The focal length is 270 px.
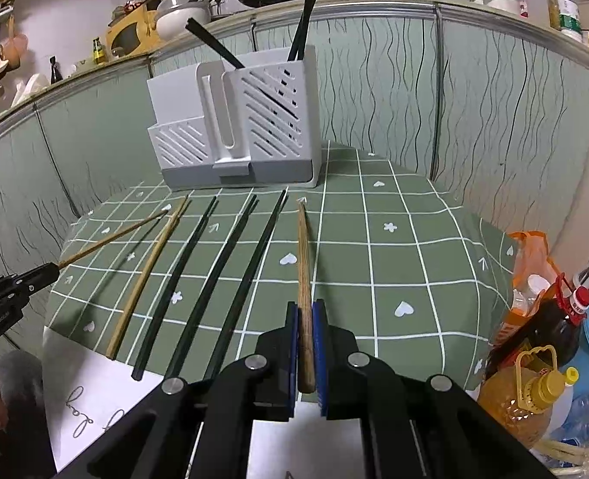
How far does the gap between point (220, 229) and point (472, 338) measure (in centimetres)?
27.1

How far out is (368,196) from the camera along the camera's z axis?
0.315 metres

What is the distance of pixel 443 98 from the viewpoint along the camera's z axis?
45.1 cm

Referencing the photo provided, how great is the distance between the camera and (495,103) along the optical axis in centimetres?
39.5

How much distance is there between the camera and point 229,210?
32.0 centimetres

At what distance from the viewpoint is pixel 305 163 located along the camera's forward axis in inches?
12.70

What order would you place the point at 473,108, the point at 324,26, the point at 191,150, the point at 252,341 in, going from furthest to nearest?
1. the point at 324,26
2. the point at 473,108
3. the point at 191,150
4. the point at 252,341

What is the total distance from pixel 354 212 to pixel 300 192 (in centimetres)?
7.8

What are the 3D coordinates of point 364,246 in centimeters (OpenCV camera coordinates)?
(6.6, 0.6, 24.6)

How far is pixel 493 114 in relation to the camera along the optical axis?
41.1cm

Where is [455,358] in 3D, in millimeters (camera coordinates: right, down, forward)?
(115, 84, 151)

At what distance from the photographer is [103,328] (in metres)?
0.200

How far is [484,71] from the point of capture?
0.365m

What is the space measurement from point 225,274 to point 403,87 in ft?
1.779

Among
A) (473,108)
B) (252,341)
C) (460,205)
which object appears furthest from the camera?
(473,108)

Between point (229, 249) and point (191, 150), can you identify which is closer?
point (229, 249)

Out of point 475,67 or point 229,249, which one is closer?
point 229,249

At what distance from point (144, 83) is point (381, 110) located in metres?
0.797

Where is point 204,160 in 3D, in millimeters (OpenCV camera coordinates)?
(-125, -110, 346)

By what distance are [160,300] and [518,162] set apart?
722 millimetres

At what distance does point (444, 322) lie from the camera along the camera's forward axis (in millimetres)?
170

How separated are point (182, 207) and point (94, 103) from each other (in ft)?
2.145

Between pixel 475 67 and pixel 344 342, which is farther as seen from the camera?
pixel 475 67
